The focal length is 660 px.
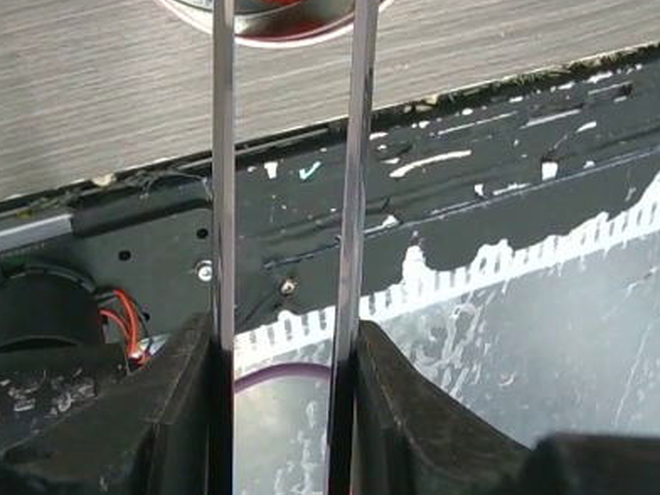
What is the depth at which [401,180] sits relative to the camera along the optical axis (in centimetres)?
37.3

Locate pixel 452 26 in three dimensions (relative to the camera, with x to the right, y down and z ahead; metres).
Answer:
(0.061, -0.111, 0.337)

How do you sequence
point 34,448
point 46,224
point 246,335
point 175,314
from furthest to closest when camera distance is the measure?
point 246,335 > point 175,314 > point 46,224 > point 34,448

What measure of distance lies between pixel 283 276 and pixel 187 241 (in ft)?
0.202

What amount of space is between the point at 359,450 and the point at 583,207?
0.373 meters

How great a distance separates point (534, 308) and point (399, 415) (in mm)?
400

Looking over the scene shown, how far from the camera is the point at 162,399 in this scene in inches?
3.65

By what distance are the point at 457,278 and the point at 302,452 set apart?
0.160m

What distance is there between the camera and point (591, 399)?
552 mm

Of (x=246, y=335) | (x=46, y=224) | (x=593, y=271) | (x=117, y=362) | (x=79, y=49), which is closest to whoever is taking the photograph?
(x=117, y=362)

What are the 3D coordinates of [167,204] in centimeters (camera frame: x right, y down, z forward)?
(-8.2, -2.1, 32.8)

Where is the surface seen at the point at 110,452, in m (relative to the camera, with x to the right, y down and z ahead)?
(-0.025, 0.023, 0.072)

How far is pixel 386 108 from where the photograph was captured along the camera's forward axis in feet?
1.160

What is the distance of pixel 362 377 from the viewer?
10.8 centimetres

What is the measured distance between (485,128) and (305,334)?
0.159 meters

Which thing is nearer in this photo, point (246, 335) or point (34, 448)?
point (34, 448)

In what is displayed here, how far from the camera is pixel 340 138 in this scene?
0.348 metres

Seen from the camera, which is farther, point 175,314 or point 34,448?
point 175,314

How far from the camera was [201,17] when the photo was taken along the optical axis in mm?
230

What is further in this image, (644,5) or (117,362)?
(644,5)

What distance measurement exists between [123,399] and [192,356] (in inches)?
0.86

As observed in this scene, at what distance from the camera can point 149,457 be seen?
0.234 ft

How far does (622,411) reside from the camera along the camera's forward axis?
1.903 ft
